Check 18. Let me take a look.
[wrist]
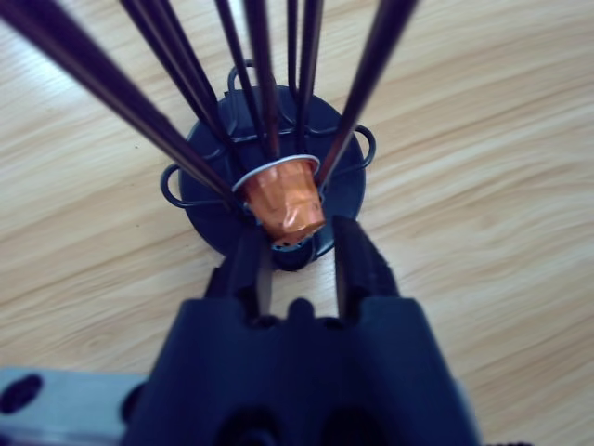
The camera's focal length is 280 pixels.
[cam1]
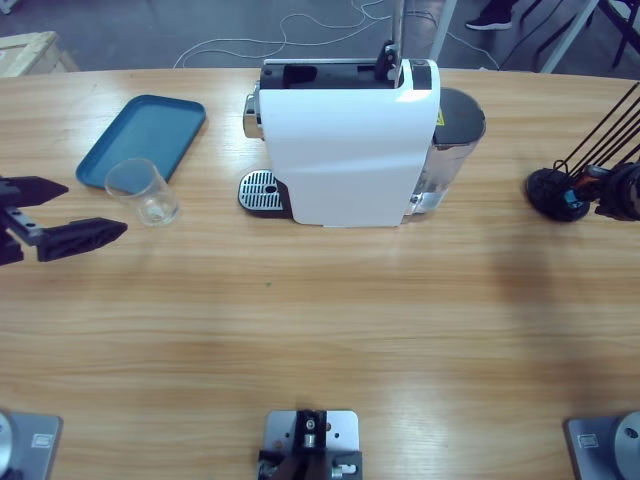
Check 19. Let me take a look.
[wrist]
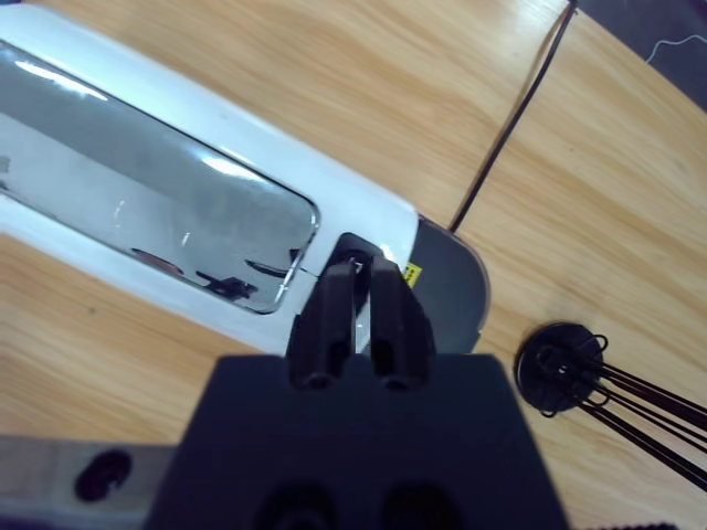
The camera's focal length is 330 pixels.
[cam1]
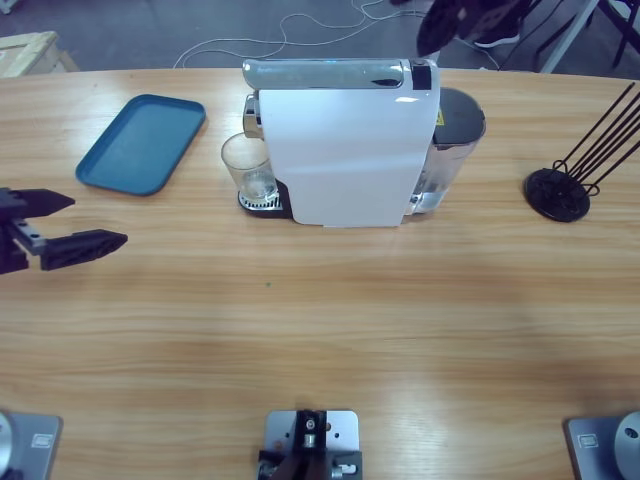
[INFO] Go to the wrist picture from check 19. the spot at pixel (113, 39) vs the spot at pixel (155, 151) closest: spot at pixel (155, 151)
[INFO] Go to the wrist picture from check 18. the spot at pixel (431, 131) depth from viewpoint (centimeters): 17.7
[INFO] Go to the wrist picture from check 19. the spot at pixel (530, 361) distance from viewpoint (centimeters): 38.2
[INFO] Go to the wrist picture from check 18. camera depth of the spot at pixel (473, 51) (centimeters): 18.0
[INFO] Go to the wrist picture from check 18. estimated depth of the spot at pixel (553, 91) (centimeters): 18.0
